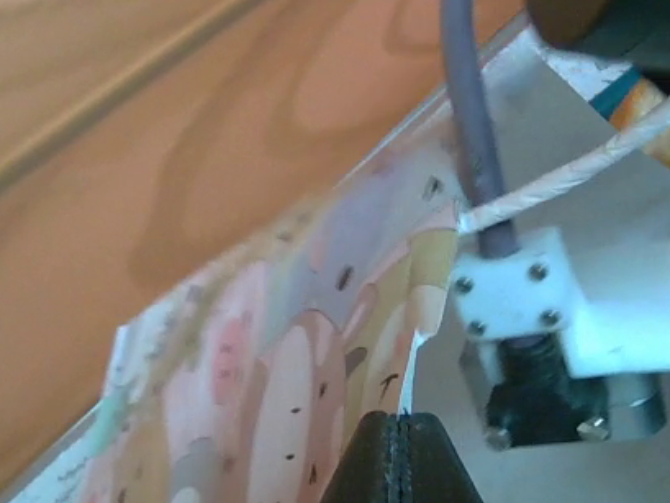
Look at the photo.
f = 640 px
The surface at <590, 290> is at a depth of 13.1 centimetres.
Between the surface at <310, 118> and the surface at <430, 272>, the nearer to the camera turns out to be the surface at <430, 272>.
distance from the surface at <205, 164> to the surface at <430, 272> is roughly 47.3 centimetres
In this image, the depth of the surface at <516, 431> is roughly 13.8 centimetres.
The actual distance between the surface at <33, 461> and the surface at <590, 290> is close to 53.2 centimetres.
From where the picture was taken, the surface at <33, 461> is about 54.2 centimetres away.
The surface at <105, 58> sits 49.5 centimetres from the camera.
